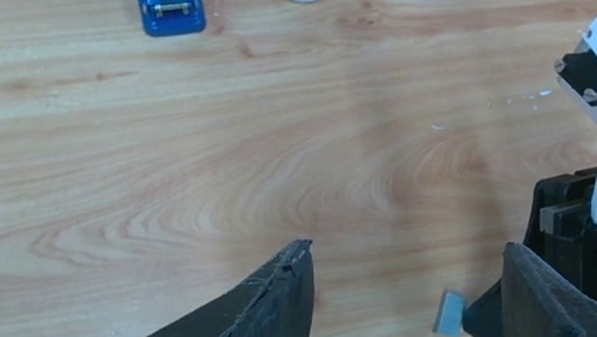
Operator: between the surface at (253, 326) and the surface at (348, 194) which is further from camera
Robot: The surface at (348, 194)
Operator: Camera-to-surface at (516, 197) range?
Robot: 35.6 centimeters
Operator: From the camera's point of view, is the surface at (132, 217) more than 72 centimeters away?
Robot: No
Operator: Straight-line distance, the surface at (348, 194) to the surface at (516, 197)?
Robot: 10.4 centimeters
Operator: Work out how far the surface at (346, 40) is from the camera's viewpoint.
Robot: 36.4 centimeters
